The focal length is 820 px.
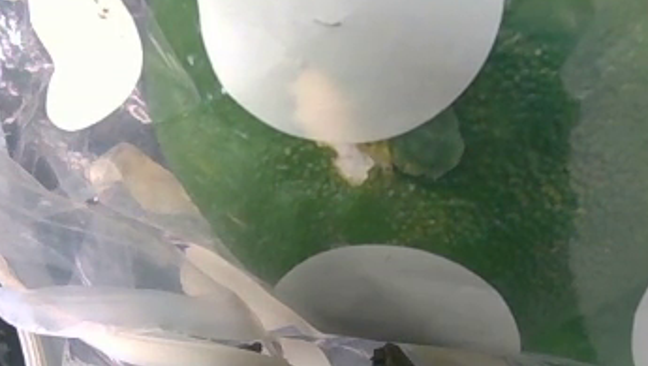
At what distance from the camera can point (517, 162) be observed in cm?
8.7

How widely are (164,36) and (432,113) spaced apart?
0.103 ft

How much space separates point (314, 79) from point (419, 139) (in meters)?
0.013

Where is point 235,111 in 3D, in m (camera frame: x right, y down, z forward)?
(-0.010, -0.008, 0.092)

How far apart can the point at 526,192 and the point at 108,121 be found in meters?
0.053

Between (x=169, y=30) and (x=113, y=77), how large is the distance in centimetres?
1.3

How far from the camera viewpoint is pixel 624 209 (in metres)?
0.088

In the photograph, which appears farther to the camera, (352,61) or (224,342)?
(224,342)

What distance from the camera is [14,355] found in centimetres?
29.7

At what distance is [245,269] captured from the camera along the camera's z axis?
0.106 meters

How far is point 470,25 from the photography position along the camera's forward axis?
81 mm

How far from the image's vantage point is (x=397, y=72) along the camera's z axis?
84mm

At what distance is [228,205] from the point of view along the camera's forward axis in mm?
99

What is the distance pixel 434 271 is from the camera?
9.6 centimetres

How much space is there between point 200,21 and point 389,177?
27 mm

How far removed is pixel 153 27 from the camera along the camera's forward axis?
9.4 cm

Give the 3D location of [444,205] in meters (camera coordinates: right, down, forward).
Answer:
(0.013, 0.003, 0.091)

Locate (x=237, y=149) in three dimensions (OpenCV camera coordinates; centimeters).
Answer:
(-1.0, -0.4, 9.4)

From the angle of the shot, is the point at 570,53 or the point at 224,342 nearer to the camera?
the point at 570,53
